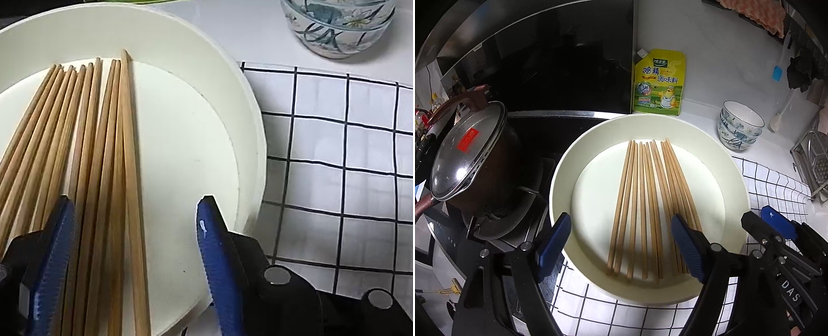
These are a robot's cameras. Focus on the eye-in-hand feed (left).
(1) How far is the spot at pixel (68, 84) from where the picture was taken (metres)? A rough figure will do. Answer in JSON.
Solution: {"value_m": 0.29}
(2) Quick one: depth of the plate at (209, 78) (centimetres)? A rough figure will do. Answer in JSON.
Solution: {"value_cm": 26}
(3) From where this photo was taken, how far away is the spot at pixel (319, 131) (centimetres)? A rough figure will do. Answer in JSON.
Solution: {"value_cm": 28}
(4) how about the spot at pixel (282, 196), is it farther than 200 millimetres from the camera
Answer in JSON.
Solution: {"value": true}
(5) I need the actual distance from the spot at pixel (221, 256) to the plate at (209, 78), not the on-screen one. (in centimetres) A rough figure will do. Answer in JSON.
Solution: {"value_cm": 19}
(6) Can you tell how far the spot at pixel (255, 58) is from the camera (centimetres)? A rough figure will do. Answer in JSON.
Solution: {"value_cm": 33}
